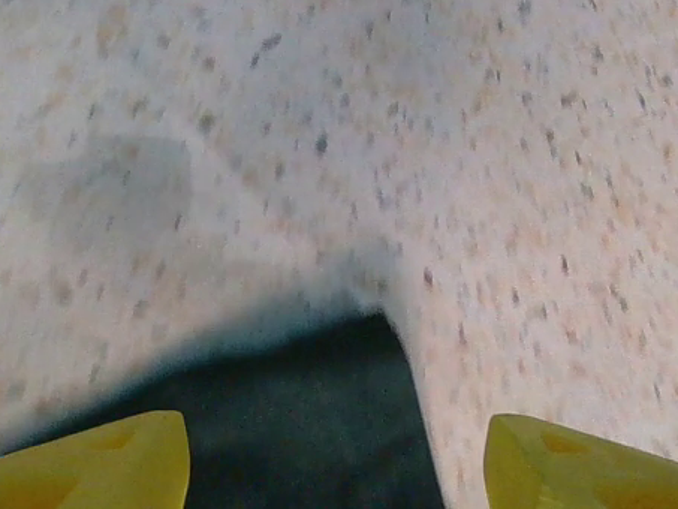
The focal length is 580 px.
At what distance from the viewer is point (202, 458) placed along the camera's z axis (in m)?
0.132

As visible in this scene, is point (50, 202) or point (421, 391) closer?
point (50, 202)

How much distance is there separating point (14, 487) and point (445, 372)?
0.110m

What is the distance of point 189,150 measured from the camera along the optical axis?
0.128 meters

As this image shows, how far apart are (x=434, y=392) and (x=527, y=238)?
0.049 metres

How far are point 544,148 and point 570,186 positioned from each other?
0.047ft

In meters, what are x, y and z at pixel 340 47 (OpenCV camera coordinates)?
(0.000, -0.050, 0.138)

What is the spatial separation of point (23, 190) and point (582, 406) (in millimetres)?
160

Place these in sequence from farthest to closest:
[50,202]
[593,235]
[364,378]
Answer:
1. [593,235]
2. [364,378]
3. [50,202]

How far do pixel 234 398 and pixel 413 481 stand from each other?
0.054 metres

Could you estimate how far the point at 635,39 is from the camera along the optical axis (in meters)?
0.169

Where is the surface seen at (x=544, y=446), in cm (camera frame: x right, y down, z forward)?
(2.7, 2.6, 7.9)

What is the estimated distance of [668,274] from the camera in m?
0.183

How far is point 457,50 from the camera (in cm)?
14.9

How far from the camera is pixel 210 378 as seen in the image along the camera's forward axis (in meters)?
0.134

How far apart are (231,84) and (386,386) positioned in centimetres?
8.0

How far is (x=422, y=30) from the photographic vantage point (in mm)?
145

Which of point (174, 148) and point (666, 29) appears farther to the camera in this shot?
point (666, 29)

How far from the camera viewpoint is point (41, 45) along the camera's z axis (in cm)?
11.6

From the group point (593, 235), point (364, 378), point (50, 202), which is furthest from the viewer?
point (593, 235)

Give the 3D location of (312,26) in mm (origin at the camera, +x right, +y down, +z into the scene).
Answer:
(-6, -54, 135)

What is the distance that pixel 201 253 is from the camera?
5.19 inches

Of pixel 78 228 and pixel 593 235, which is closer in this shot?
pixel 78 228
